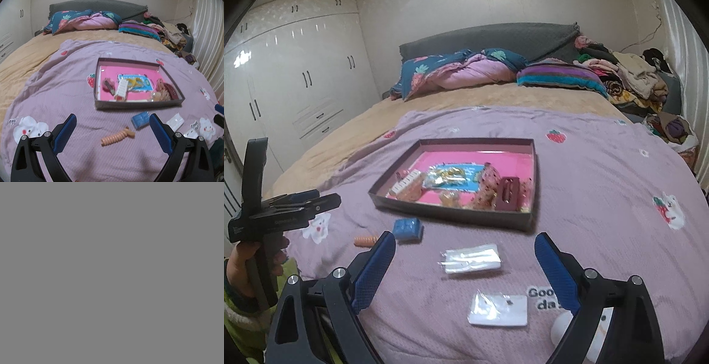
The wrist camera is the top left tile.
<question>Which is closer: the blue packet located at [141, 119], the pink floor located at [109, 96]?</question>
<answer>The blue packet</answer>
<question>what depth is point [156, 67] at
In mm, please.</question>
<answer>About 419 mm</answer>
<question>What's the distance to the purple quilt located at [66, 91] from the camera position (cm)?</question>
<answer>About 27.1 cm</answer>
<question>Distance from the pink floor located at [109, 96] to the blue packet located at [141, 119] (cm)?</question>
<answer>About 11.6 cm</answer>
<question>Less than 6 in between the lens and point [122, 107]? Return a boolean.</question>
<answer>False</answer>
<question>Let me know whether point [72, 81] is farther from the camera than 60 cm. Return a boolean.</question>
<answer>False</answer>
